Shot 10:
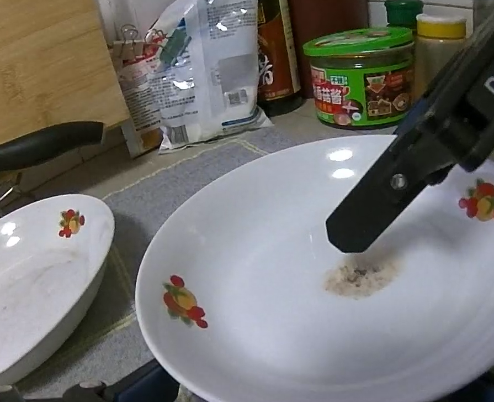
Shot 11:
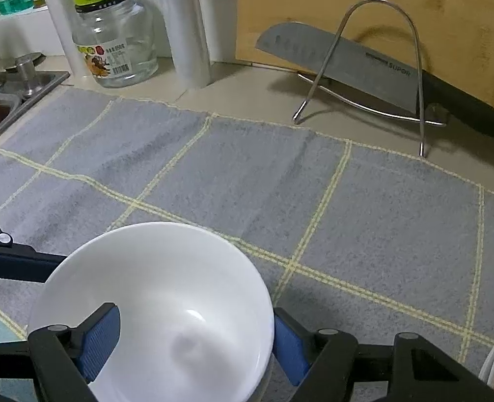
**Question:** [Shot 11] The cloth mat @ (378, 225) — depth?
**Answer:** It's 28.8cm away.

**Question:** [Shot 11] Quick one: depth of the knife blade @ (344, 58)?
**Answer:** Close to 32.7cm.

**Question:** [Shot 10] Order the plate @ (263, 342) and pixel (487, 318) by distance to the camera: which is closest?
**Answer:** Pixel (487, 318) is closer.

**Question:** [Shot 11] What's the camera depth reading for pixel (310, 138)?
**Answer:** About 36.6cm.

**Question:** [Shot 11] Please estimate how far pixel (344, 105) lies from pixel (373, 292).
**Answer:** About 24.1cm, straight-line.

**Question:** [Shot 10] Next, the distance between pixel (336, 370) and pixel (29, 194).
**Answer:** It comes to 37.0cm.

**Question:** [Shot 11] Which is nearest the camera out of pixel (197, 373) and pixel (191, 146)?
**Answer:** Closer: pixel (197, 373)

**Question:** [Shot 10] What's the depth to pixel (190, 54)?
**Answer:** I'd estimate 36.8cm.

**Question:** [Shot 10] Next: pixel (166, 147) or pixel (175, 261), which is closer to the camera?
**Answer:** Pixel (175, 261), it seems.

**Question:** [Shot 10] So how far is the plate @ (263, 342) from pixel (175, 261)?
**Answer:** Around 5.3cm.

